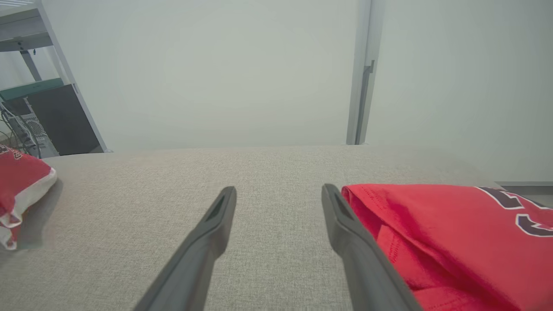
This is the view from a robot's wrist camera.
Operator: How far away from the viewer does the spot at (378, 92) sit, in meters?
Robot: 0.664
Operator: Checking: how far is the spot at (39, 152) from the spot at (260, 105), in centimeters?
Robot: 138.4
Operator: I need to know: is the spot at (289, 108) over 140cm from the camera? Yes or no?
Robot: No
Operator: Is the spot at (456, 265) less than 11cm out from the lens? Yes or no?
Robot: No
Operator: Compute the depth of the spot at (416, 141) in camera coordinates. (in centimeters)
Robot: 72.2
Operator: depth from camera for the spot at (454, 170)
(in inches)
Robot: 13.3
